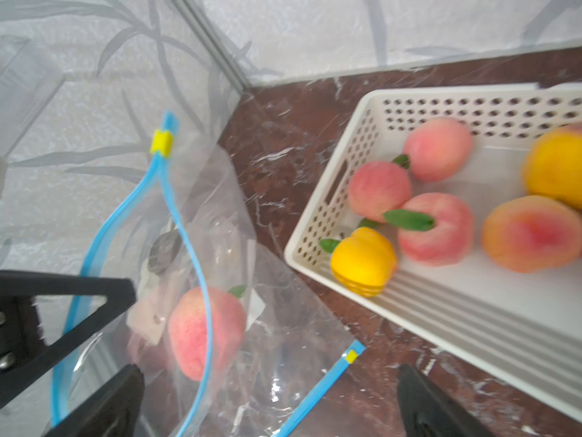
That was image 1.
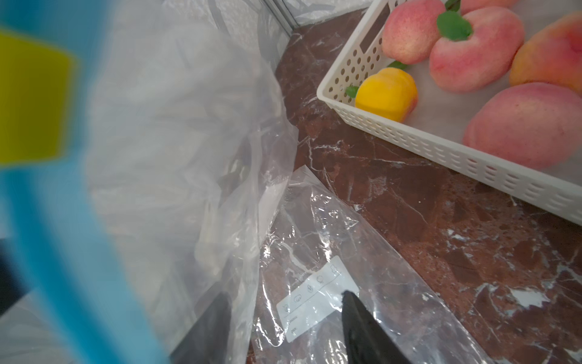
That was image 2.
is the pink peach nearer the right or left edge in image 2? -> right
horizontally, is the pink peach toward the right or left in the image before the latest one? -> right
